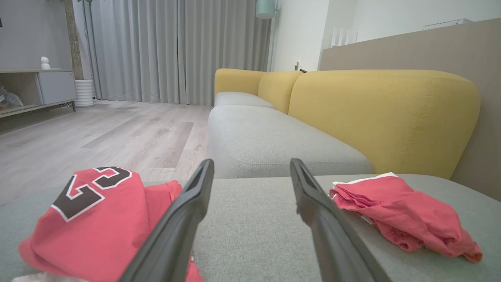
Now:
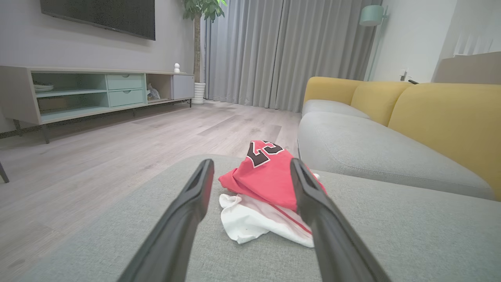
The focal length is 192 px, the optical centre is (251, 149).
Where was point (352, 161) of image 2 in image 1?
[250, 158]
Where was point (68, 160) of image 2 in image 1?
out of view
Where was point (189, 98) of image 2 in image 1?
[71, 101]
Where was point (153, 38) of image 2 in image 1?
[1, 24]
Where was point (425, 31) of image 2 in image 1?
[308, 24]
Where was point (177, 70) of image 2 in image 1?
[45, 66]
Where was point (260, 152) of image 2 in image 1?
[84, 190]
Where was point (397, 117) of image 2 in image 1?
[294, 104]
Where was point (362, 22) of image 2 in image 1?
[258, 14]
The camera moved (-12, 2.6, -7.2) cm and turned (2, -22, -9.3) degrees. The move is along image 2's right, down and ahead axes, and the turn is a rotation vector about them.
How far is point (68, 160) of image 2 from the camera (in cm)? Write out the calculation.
In image 1: out of view, so can't triangulate
Depth ~ 110.4 cm
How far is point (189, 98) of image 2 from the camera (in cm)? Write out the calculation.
In image 1: (71, 101)
Lens distortion: too large to triangulate
Depth ~ 287.8 cm
